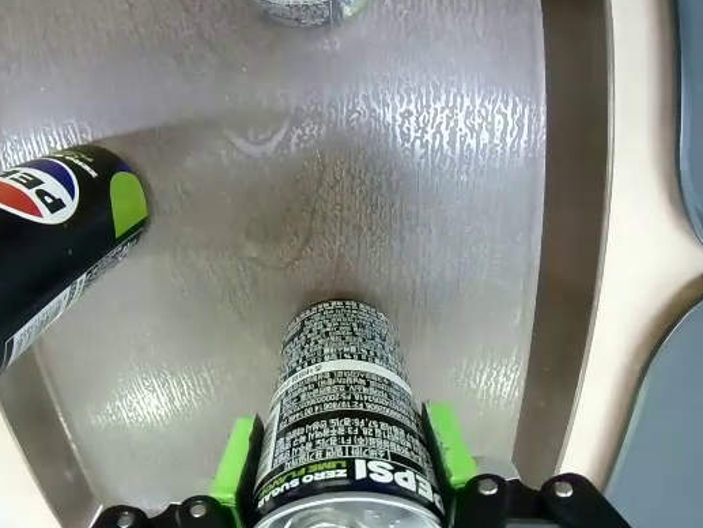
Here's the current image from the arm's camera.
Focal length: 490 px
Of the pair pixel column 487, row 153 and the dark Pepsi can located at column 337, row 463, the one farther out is pixel column 487, row 153.
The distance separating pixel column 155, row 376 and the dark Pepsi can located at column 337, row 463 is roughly 6 inches.
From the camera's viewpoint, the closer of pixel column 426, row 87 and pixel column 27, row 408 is pixel column 426, row 87.
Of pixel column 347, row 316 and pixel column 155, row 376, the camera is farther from pixel column 155, row 376.
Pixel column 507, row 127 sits 7 inches from the camera.
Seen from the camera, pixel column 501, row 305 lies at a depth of 8 inches.
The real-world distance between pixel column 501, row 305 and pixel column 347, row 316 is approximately 3 inches.
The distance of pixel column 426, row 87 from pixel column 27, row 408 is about 10 inches.
